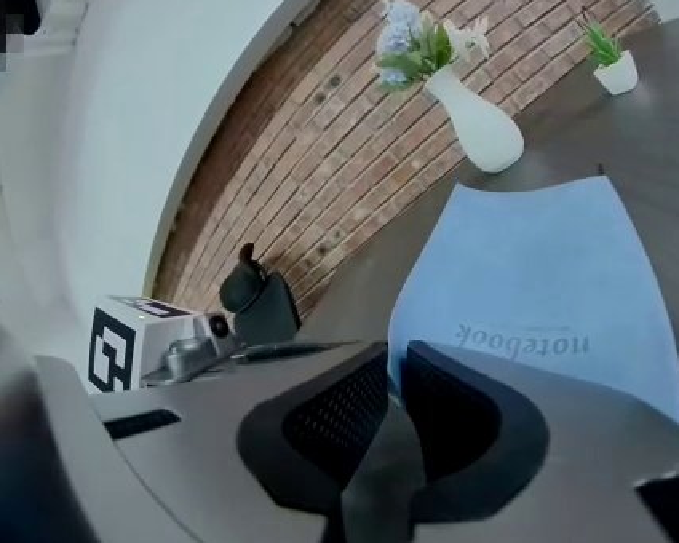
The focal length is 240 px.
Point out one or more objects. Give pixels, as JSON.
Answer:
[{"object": "small potted plant", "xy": [612, 63]}, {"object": "blue cover", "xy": [536, 288]}]

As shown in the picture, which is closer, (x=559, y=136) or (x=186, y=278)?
(x=559, y=136)

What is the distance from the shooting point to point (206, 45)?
1.672 ft

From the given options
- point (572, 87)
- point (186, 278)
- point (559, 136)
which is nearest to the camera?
point (559, 136)

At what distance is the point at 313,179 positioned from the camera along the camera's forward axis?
2.471 ft

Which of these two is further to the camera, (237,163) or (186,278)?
(186,278)

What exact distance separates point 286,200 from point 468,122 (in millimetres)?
656

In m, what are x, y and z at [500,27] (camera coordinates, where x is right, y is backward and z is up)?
(0.388, -0.333, 0.636)

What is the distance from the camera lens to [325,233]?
2.759 feet

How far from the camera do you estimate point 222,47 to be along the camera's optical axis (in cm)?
50.1

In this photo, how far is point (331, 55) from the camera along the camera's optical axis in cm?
53.4

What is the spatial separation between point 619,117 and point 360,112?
620mm

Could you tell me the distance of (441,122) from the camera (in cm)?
53.3

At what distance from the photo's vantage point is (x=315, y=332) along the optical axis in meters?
0.532

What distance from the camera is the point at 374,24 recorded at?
0.450 metres

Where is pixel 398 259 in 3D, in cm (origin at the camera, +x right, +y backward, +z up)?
(10.7, -43.6, 2.0)

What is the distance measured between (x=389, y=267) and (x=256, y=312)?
1.828 ft

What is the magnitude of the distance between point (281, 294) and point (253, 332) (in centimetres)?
27.1
